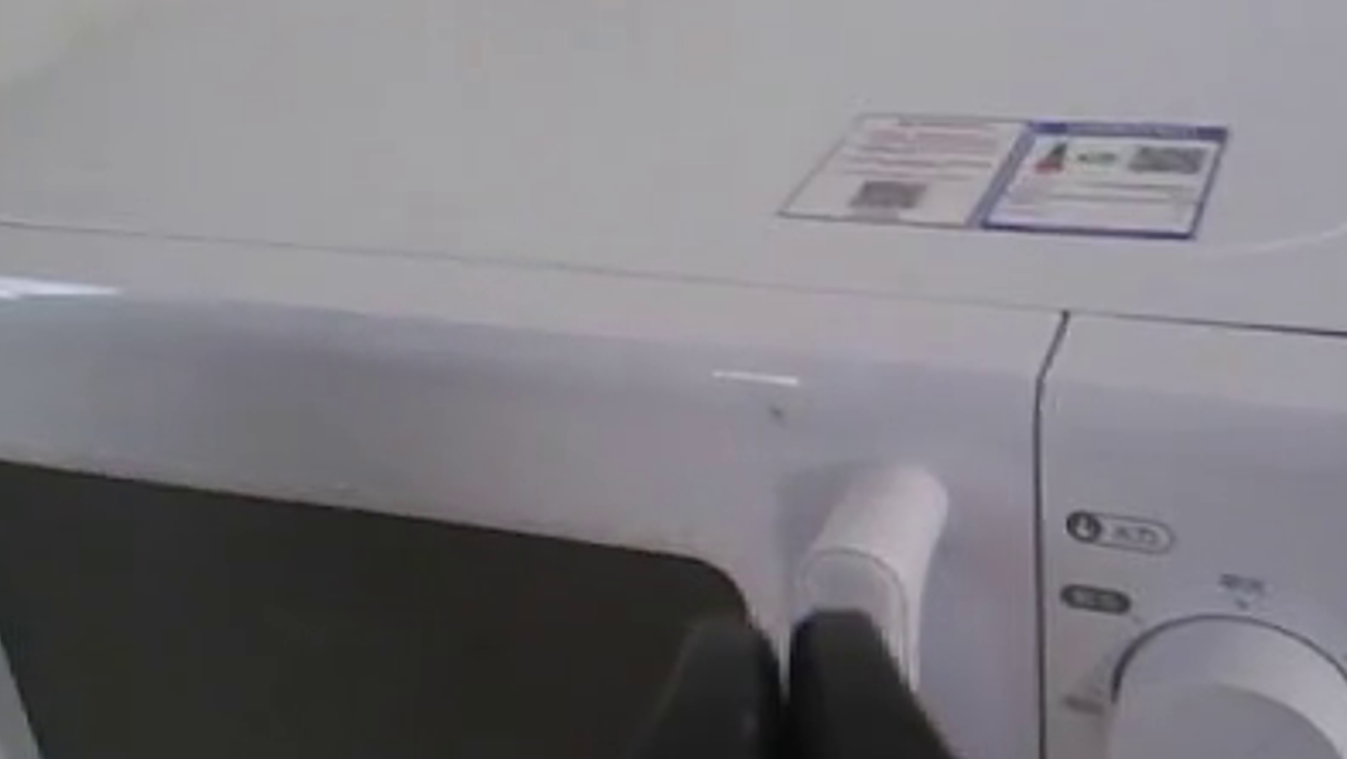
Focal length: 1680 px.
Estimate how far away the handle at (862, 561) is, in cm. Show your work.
Actual size ≈ 2.3 cm
Opposite edges: (805, 550), (929, 575)
Size in pixels = sqrt((929 - 805)^2 + (575 - 550)^2) = 126 px
Depth = focal length * actual size / size in pixels = 1680 * 2.3 / 126 = 30.7 cm
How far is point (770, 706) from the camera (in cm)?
10.1
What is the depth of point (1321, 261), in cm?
33.5
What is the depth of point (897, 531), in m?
0.30
